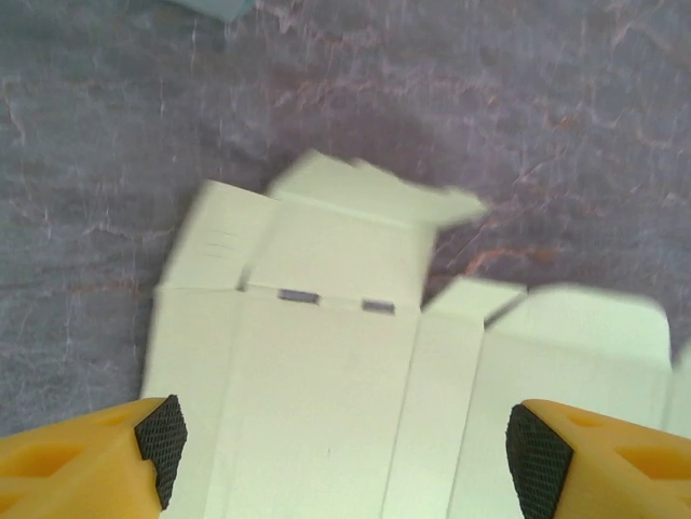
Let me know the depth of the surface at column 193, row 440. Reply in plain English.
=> The distance from the camera to the surface at column 193, row 440 comes out to 18.5 cm.
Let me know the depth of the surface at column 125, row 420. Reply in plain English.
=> The distance from the camera to the surface at column 125, row 420 comes out to 7.7 cm.
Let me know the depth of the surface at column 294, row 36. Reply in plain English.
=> The distance from the camera to the surface at column 294, row 36 comes out to 18.7 cm.
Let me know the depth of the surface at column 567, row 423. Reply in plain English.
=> The distance from the camera to the surface at column 567, row 423 comes out to 7.6 cm.
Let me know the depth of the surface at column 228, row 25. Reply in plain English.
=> The distance from the camera to the surface at column 228, row 25 comes out to 17.4 cm.
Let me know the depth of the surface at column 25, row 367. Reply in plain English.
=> The distance from the camera to the surface at column 25, row 367 comes out to 15.4 cm.
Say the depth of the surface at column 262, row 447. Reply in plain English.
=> In camera coordinates, the surface at column 262, row 447 has a depth of 20.0 cm.
